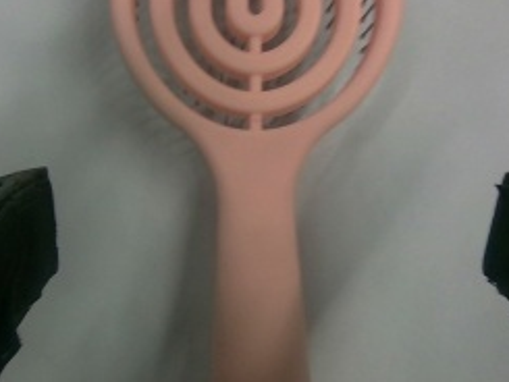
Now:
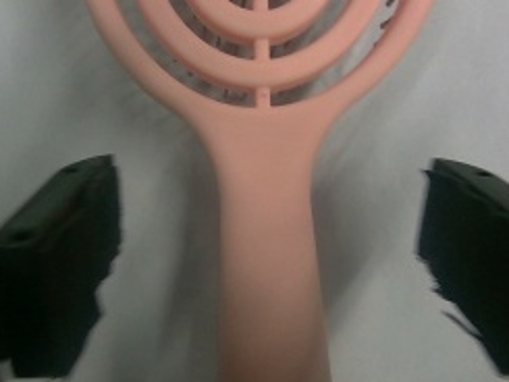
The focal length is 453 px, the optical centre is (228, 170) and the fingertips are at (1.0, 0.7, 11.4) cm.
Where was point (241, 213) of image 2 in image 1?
[234, 224]
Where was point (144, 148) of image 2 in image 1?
[157, 165]
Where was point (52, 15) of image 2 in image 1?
[85, 53]
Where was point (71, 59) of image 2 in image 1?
[98, 88]
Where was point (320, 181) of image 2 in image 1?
[308, 196]
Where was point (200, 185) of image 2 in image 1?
[205, 197]
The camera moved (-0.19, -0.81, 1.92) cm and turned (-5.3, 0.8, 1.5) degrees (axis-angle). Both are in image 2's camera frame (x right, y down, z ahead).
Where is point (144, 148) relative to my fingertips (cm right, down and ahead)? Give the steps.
Match in image 1: (157, 165)
Lens distortion: small
Without the rotation = (157, 165) rotated by (5.3, -0.8, -1.5) degrees = (149, 125)
Parallax in y = 125 − 148 = -23 px
Pixels from centre = 125 − 170 = -45 px
Depth = (focal length × move down − pixels from centre × move ahead) ÷ parallax = (453 × (-0.81) − (-45) × 1.92) ÷ (-23) = (-366.93 − (-86.4)) ÷ (-23) = -280.53 ÷ (-23) = 12.2 cm
Right of the camera = (x − centre x) × depth ÷ focal length = (144 − 228) × 12.2 ÷ 453 = -2.3 cm
Down from the camera = (y − centre y) × depth ÷ focal length = (148 − 170) × 12.2 ÷ 453 = -0.6 cm
From the fingertips = (right, down, depth) − fingertips = (-2.3, -0.6, 12.2) − (1.0, 0.7, 11.4) = (-3.3, -1.3, 0.8) cm
If I closed now, would that point be between the fingertips? maybe
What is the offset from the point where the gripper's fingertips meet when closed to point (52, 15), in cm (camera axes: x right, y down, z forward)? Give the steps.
Match in image 1: (85, 53)
Lens distortion: small
Without the rotation = (85, 53) rotated by (5.3, -0.8, -1.5) degrees = (70, 10)
Parallax in x = 70 − 52 = 18 px
Pixels from centre = 70 − 228 = -158 px
Depth = (focal length × move right − pixels from centre × move ahead) ÷ parallax = (453 × (-0.19) − (-158) × 1.92) ÷ 18 = (-86.07 − (-303.36)) ÷ 18 = 217.29 ÷ 18 = 12.1 cm
Right of the camera = (x − centre x) × depth ÷ focal length = (52 − 228) × 12.1 ÷ 453 = -4.7 cm
Down from the camera = (y − centre y) × depth ÷ focal length = (15 − 170) × 12.1 ÷ 453 = -4.1 cm
From the fingertips = (right, down, depth) − fingertips = (-4.7, -4.1, 12.1) − (1.0, 0.7, 11.4) = (-5.7, -4.8, 0.7) cm
If I closed now, would that point be between the fingertips? no
